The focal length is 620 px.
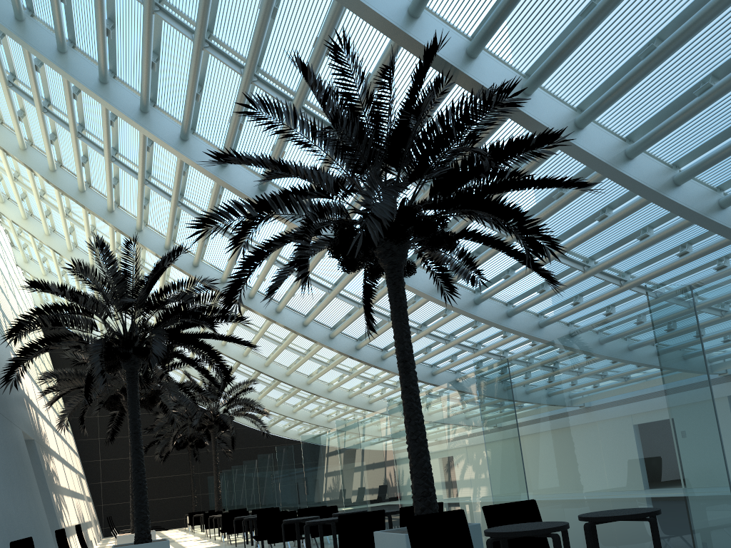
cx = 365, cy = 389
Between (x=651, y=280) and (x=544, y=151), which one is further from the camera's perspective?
(x=651, y=280)

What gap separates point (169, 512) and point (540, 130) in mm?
31451

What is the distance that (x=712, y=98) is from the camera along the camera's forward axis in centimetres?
809

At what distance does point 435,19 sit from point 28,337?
19896 millimetres

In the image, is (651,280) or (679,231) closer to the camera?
(679,231)

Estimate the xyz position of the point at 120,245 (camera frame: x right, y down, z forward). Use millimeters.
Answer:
(-8515, -5026, 21612)

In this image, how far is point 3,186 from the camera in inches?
897

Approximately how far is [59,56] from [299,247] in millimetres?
9800

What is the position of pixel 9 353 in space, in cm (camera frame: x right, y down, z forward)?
(-868, -88, 1519)

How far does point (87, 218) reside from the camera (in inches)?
792

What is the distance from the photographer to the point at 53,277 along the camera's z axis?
29148 mm

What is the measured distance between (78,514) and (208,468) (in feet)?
49.3

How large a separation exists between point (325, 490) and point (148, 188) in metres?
9.52

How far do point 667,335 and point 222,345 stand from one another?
71.2 feet

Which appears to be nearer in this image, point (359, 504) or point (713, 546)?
point (713, 546)

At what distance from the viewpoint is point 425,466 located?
7846 millimetres

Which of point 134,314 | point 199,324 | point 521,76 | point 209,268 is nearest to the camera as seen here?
point 521,76

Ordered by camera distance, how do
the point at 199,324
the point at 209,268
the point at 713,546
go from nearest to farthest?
1. the point at 713,546
2. the point at 199,324
3. the point at 209,268

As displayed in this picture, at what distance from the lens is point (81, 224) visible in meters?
21.2

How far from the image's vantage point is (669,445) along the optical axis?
5708 mm

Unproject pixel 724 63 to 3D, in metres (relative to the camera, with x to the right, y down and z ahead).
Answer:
(4.63, -4.21, 8.01)

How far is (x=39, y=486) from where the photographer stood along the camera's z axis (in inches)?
584

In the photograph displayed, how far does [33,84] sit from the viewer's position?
14.5 meters
